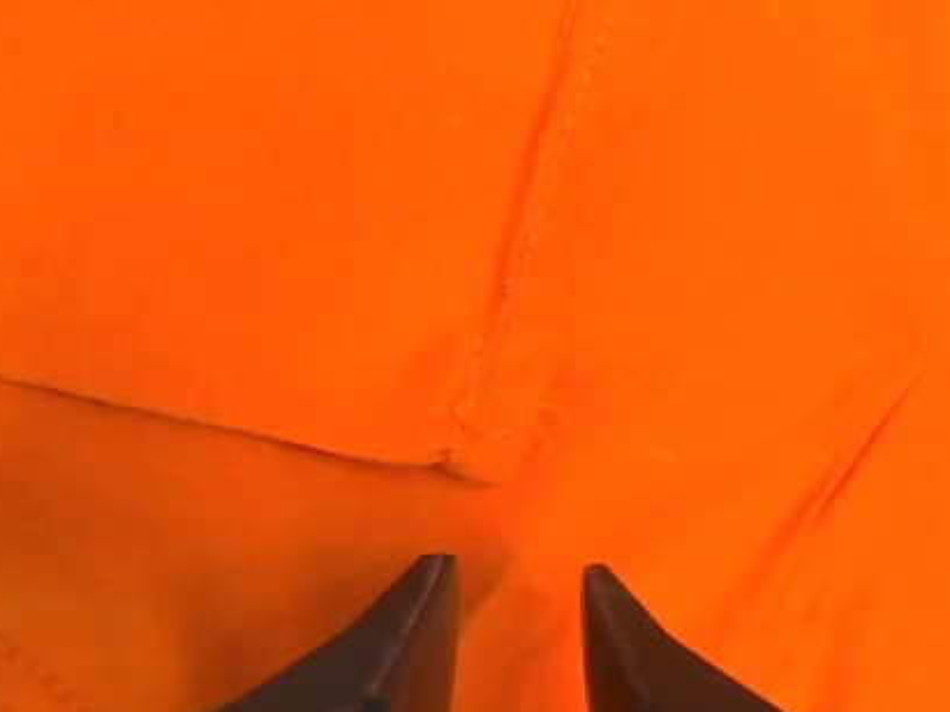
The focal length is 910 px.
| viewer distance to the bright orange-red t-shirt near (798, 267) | 17.6 centimetres |
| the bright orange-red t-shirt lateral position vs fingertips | Right 5.5 centimetres |
